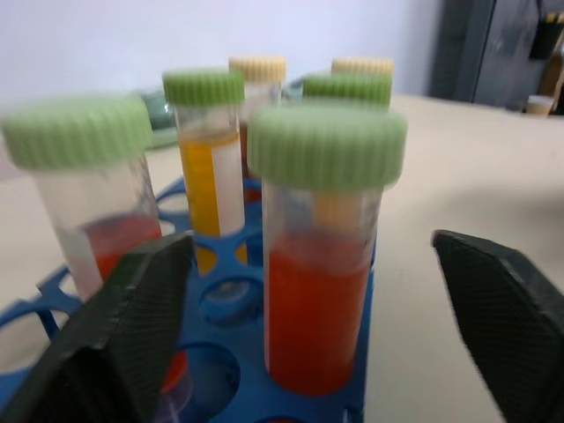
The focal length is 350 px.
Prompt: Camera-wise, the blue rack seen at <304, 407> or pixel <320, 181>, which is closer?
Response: Pixel <320, 181>, by the look of it.

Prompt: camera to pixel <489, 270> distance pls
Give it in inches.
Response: It's about 2.9 in away.

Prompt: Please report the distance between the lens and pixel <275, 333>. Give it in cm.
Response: Roughly 9.6 cm from the viewpoint.

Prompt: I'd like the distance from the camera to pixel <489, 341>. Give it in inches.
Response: 2.9 in or so.

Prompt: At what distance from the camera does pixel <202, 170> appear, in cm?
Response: Maybe 14.9 cm.

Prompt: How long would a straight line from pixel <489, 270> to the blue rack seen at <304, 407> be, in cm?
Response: roughly 5.9 cm

